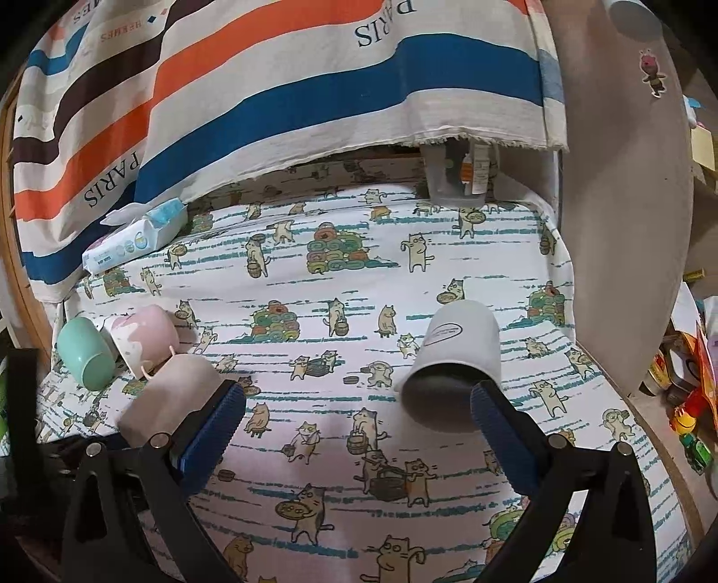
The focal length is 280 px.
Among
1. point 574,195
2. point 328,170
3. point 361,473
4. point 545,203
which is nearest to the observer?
point 361,473

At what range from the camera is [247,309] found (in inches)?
14.48

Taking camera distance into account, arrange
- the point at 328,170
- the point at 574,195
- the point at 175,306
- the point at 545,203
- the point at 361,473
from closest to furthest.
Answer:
the point at 361,473 < the point at 574,195 < the point at 545,203 < the point at 175,306 < the point at 328,170

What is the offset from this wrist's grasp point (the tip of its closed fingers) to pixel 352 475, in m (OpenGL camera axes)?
(-0.006, -0.098, -0.055)

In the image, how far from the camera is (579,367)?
9.31 inches

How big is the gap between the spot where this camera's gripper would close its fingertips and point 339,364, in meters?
0.185

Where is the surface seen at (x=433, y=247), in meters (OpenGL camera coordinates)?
(0.092, 0.068, -0.328)

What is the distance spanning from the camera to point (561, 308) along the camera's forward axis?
1.023 feet

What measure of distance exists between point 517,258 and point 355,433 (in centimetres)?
29.8

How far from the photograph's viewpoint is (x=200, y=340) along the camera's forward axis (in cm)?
37.9

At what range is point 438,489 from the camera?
0.164 metres

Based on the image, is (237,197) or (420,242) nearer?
(420,242)

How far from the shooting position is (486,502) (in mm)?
145

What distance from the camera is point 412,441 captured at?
0.209 meters

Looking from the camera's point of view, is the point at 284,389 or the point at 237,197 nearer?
the point at 284,389

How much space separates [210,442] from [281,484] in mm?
145

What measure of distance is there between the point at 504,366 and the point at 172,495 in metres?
0.313

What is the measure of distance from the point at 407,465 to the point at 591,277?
0.986 feet

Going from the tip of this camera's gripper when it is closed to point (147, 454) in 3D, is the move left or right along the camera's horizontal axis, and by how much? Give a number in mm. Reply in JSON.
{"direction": "left", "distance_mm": 64}

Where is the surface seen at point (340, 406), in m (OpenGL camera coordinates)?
(-0.018, -0.101, -0.252)

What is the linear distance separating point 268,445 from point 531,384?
269mm

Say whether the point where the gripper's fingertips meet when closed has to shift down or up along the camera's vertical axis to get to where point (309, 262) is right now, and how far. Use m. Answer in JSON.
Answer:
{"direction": "up", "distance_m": 0.085}

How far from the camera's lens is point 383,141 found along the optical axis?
304mm

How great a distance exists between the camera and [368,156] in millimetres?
422

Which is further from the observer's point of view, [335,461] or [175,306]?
[175,306]

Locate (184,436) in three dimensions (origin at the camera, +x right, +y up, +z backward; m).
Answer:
(-0.054, -0.042, -0.066)

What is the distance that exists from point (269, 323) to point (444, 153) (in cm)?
31.9
